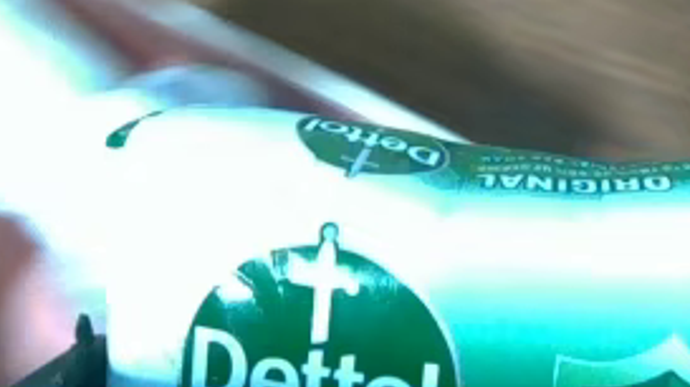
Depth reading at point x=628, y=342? 7.1 cm
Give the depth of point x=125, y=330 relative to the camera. 8.4 cm
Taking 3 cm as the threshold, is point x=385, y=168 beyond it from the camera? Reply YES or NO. YES
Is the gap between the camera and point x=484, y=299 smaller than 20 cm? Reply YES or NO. YES
